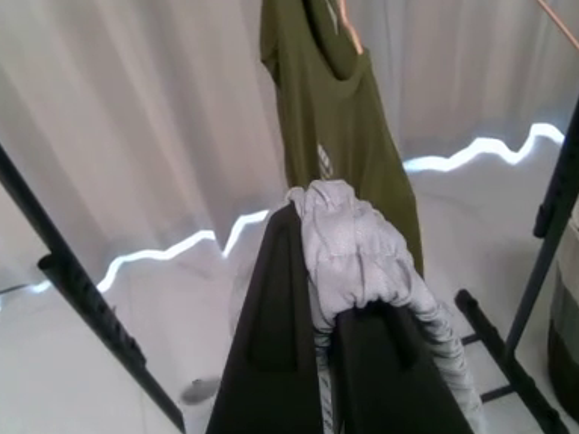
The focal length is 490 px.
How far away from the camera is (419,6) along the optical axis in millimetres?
1237

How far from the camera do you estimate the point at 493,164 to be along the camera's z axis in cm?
160.6

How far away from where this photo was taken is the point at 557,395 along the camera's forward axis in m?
1.055

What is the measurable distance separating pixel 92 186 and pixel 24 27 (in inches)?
17.61

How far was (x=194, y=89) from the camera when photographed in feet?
4.042

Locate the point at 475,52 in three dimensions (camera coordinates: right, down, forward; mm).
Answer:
(511, -453, 1386)

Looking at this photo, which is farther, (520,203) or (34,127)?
(520,203)

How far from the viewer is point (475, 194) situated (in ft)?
4.986

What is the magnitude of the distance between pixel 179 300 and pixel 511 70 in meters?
1.164

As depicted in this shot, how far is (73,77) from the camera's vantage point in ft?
3.627

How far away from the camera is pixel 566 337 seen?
94.4cm

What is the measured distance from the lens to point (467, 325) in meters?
1.211

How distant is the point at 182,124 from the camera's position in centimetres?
126.8

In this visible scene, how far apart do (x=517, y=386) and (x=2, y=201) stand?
4.317 feet

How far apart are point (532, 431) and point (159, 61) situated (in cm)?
115.4

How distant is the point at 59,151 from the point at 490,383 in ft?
3.838

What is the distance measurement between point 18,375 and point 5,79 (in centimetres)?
76.3

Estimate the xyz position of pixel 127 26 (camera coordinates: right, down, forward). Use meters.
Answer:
(-0.351, -0.414, 1.066)

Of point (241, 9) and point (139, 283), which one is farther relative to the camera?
point (139, 283)

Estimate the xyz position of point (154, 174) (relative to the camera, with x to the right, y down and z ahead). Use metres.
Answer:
(-0.373, -0.117, 1.361)

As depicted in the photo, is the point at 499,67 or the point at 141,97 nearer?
the point at 141,97
